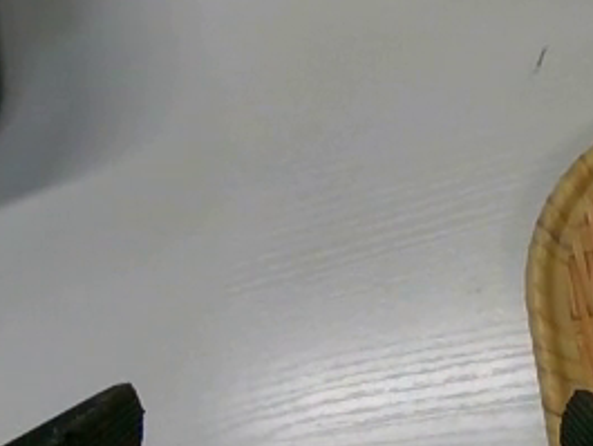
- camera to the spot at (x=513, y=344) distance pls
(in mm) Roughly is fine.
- About 328 millimetres.
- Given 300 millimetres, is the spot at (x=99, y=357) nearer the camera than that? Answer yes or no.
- No.
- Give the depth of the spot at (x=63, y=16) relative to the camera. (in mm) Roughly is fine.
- About 473 millimetres.
